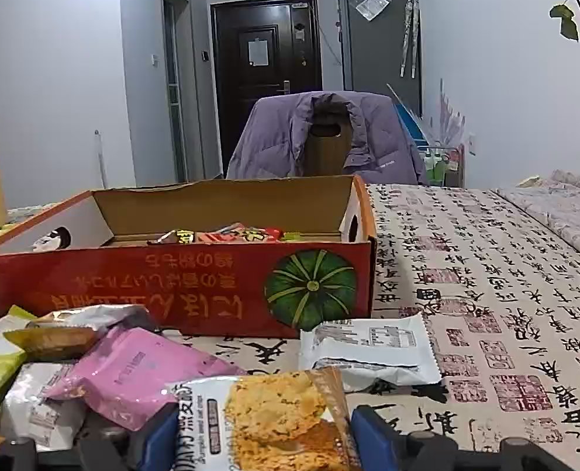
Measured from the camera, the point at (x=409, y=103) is 3.0 m away.
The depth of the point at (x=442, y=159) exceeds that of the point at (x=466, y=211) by 1.4 m.
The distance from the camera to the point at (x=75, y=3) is 2.4 m.
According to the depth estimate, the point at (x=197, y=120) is 4.2 m from the camera.
